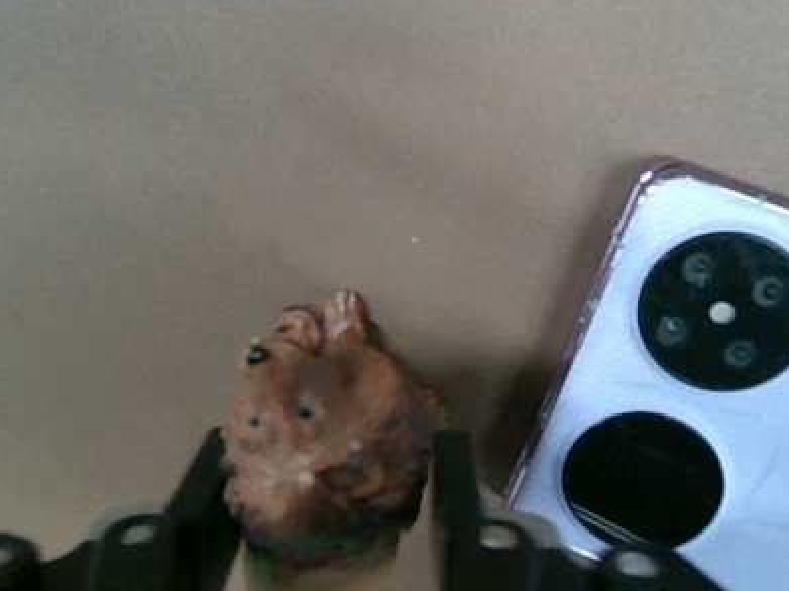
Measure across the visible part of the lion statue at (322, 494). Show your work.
Real size: about 3.3 cm
Edge pixels: (225, 469), (416, 519)
Apparent size = sqrt((416 - 225)^2 + (519 - 469)^2) = 197 px
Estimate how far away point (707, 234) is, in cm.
14.4
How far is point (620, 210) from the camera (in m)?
0.16
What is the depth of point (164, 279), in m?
0.19
